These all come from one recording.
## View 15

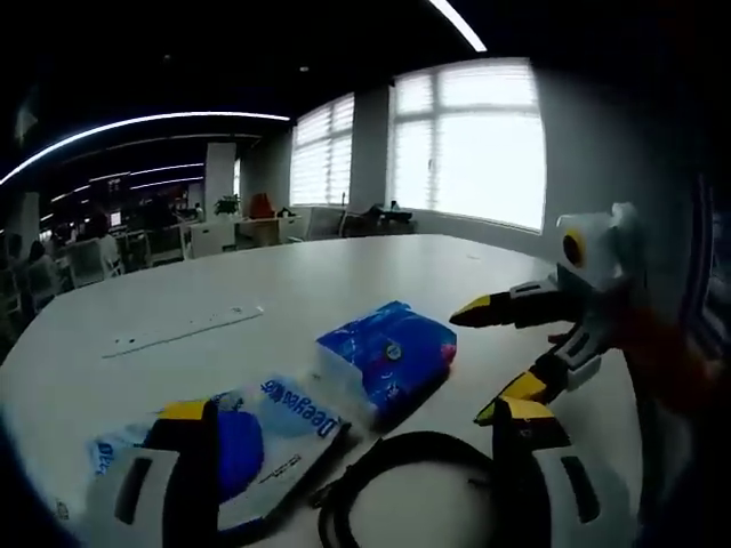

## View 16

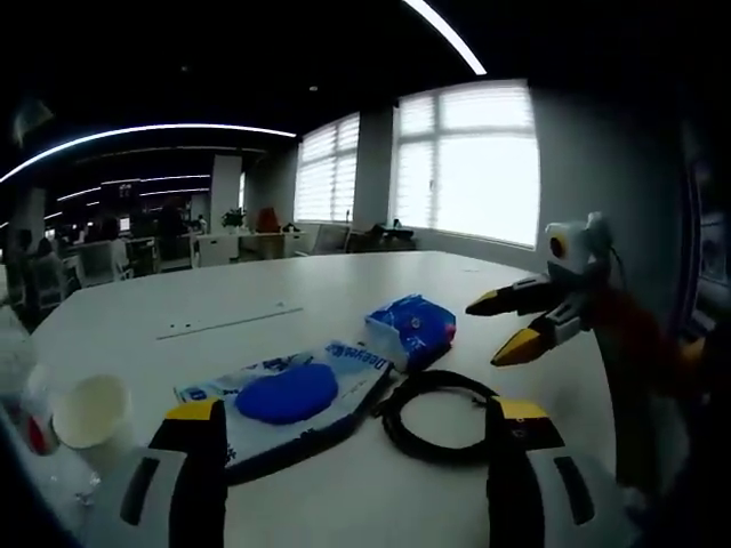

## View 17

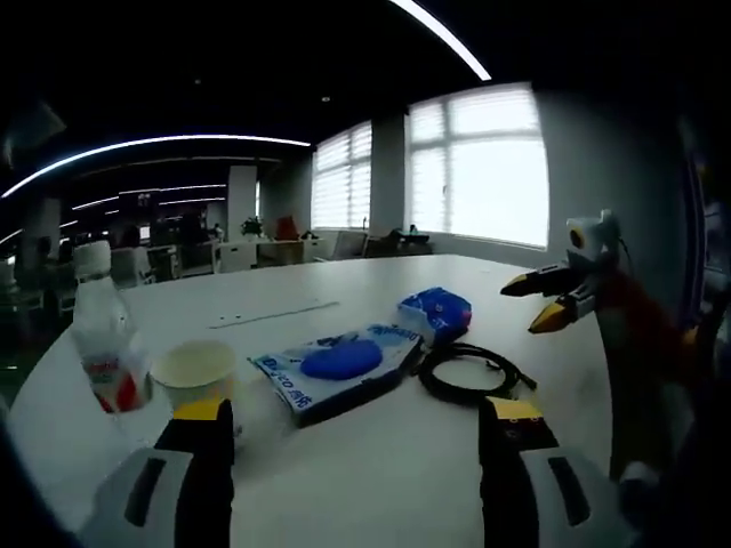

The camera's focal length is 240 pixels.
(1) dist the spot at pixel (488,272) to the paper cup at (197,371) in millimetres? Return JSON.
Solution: {"estimate_mm": 1275}
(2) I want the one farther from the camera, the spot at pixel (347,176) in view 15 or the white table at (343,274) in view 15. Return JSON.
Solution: {"estimate": "spot at pixel (347,176) in view 15"}
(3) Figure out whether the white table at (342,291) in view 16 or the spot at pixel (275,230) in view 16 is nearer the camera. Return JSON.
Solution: {"estimate": "white table at (342,291) in view 16"}
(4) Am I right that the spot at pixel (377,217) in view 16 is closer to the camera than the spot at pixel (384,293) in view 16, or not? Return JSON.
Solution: {"estimate": false}
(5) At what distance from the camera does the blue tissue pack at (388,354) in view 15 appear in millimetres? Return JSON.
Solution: {"estimate_mm": 214}
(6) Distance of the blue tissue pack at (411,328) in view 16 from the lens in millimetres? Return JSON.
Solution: {"estimate_mm": 319}
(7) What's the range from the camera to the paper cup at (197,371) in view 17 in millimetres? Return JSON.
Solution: {"estimate_mm": 134}
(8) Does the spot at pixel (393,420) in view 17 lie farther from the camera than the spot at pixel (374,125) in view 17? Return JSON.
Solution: {"estimate": false}
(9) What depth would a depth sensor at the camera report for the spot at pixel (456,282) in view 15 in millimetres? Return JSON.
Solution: {"estimate_mm": 596}
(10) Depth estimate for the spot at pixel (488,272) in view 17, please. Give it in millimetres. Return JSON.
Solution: {"estimate_mm": 1133}
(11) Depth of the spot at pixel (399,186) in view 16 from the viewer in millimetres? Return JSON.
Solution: {"estimate_mm": 2766}
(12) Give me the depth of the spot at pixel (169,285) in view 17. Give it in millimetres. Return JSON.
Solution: {"estimate_mm": 709}
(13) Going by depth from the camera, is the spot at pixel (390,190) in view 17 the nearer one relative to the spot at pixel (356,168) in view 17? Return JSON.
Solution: {"estimate": true}
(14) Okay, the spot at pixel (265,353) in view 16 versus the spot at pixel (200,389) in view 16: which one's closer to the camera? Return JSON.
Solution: {"estimate": "spot at pixel (200,389) in view 16"}
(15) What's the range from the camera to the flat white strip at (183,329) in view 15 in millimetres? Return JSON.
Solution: {"estimate_mm": 307}
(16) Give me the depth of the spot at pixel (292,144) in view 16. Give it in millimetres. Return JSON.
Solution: {"estimate_mm": 4461}
